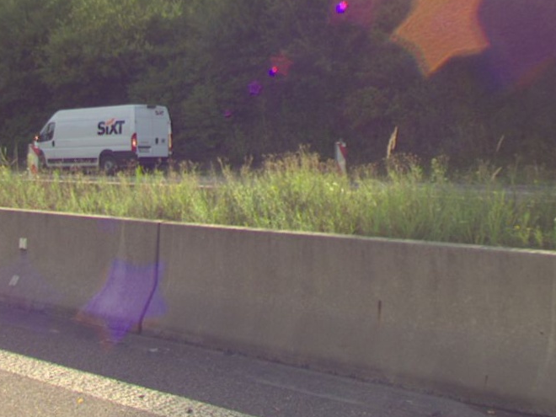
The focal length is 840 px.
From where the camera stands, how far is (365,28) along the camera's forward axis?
3208 cm

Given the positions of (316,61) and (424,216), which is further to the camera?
(316,61)

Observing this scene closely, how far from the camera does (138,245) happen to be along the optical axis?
6685 mm

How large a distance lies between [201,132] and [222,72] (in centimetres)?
269

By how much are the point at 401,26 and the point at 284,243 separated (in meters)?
26.3

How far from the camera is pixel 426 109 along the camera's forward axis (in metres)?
29.3

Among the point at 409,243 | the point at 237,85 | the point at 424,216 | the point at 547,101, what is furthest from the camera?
the point at 237,85

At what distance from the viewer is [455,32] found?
1176 inches

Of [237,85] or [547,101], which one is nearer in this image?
[547,101]

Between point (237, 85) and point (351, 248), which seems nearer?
point (351, 248)

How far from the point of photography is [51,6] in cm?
3918

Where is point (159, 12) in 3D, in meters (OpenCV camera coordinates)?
(-5.61, -8.99, 38.74)

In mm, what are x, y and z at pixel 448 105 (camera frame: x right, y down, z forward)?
(5720, -3407, 29066)

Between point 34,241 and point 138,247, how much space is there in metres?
1.37

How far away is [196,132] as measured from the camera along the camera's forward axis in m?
34.6

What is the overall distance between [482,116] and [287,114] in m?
8.29

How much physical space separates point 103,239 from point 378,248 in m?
2.60

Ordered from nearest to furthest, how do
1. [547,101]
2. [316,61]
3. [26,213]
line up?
[26,213] < [547,101] < [316,61]

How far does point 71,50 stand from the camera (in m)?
36.6

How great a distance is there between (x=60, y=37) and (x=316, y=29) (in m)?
12.0

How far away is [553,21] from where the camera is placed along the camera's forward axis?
92.6 ft

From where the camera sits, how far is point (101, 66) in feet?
120

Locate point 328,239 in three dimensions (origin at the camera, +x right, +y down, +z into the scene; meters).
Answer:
(0.32, 0.19, 5.65)
